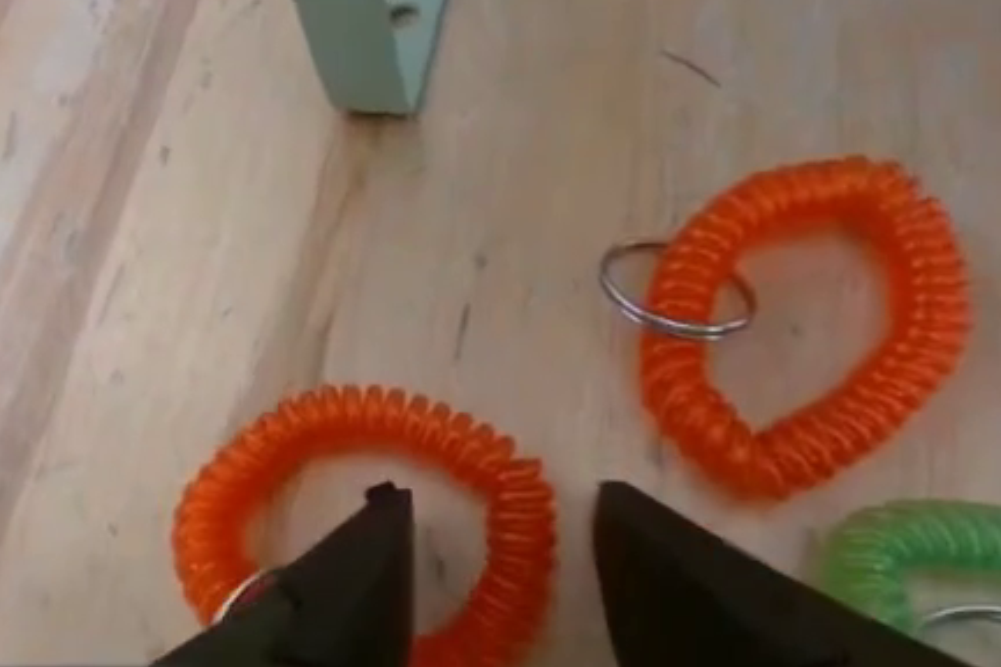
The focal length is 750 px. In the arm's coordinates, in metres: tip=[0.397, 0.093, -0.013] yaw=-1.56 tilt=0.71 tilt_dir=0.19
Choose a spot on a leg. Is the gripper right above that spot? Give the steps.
Leg: pixel (376, 26)
Where the gripper would land: (502, 513)
Gap right in the picture ≈ -0.017 m
Gap up in the picture ≈ 0.074 m
Picture right, in the arm's axes = (cos(yaw), sin(yaw)) = (cos(-1.56), sin(-1.56)) = (0.011, -1.000)
Picture up, in the arm's axes = (-sin(yaw), cos(yaw)) = (1.000, 0.011)
Move = gap right × picture right + gap up × picture up = -0.017 × (0.011, -1.000) + 0.074 × (1.000, 0.011) = (0.074, 0.018) m
New position = tip + move = (0.397, 0.093) + (0.074, 0.018) = (0.471, 0.111) m
Length of the move = √(0.074² + 0.018²) = 0.076 m
Lined up (within 0.02 m)? 0.076 ≥ 0.02, so no
